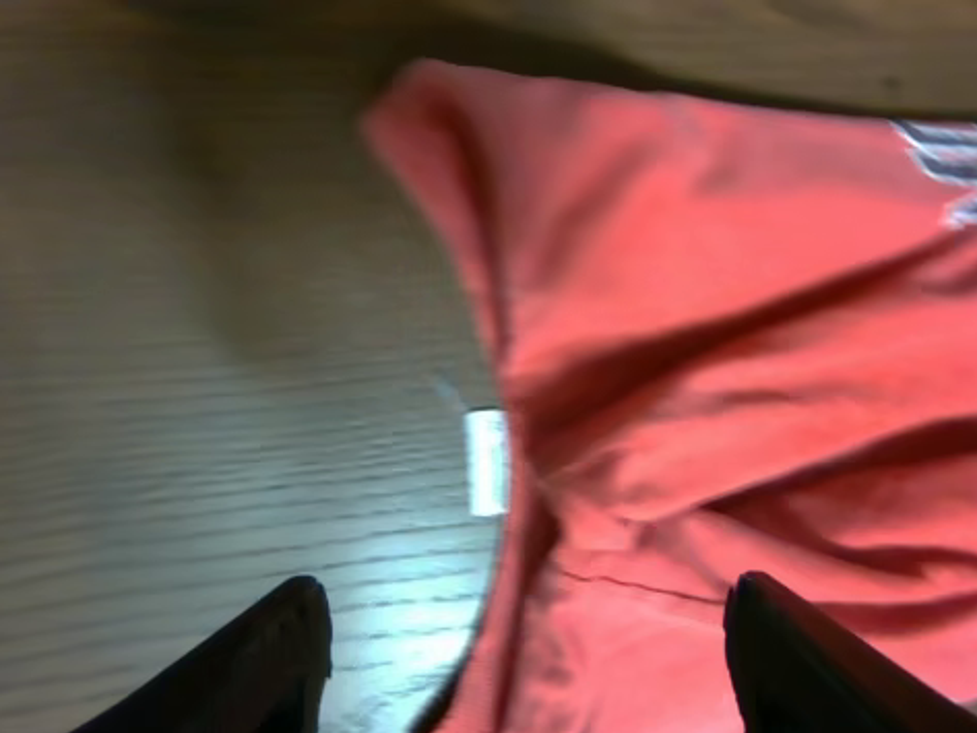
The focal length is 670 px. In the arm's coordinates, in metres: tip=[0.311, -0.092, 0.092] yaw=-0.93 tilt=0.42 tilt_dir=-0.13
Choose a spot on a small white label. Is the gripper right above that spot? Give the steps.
Small white label: pixel (486, 422)
Going straight down, the gripper lands at: (419, 435)
Error right in the picture: about 0.020 m
Error up in the picture: about 0.003 m
Picture right, in the arm's axes = (cos(yaw), sin(yaw)) = (cos(-0.93), sin(-0.93)) = (0.598, -0.802)
Picture up, in the arm's axes = (-sin(yaw), cos(yaw)) = (0.802, 0.598)
Move = error right * picture right + error up * picture up = 0.020 * (0.598, -0.802) + 0.003 * (0.802, 0.598) = (0.014, -0.014) m
New position = tip + move = (0.311, -0.092) + (0.014, -0.014) = (0.325, -0.106) m
Distance to move = sqrt(0.014^2 + (-0.014)^2) = 0.01980 m
Lined up (within 0.02 m)? 0.01980 < 0.02, so yes
